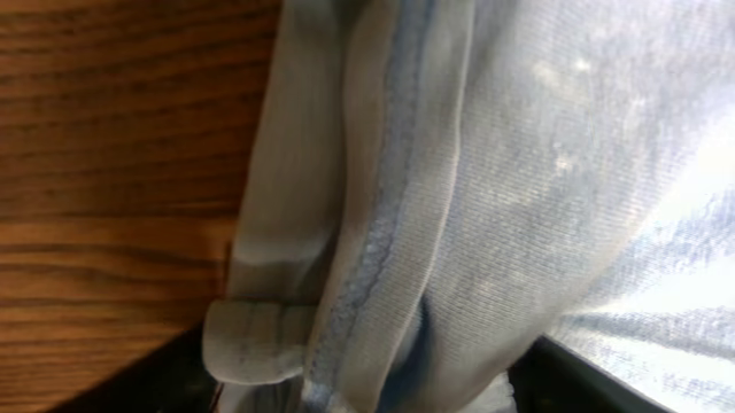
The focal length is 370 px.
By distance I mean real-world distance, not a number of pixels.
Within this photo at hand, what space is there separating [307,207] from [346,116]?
0.020 m

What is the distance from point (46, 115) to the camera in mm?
74

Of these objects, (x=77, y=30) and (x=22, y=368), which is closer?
(x=77, y=30)

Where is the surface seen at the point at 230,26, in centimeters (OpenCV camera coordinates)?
(-2.6, -3.4, 6.9)

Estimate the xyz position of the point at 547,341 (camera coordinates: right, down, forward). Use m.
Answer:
(0.039, 0.029, 0.081)

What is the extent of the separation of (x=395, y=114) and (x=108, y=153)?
60 mm

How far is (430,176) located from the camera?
0.221 feet

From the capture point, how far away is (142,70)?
7.1cm

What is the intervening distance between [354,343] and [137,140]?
61mm

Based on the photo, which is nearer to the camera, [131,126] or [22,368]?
[131,126]

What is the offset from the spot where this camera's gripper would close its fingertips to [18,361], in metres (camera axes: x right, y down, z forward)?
(-0.091, 0.007, 0.002)

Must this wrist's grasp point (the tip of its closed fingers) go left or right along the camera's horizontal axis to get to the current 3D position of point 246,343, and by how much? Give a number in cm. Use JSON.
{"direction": "left", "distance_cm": 2.5}

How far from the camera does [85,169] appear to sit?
0.078 m

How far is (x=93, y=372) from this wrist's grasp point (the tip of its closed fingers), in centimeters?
7.4

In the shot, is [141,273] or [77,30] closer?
[77,30]

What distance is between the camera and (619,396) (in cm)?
6.0

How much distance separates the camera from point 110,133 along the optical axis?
0.076m

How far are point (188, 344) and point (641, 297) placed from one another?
10.3cm

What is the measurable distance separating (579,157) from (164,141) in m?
0.084

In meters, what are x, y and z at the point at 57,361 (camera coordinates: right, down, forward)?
(-0.082, 0.041, 0.098)

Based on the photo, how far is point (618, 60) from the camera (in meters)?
0.069

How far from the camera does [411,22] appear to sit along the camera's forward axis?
63 mm

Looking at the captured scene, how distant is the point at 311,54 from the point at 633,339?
10.3 centimetres

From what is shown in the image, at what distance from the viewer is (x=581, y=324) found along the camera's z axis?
0.091 meters
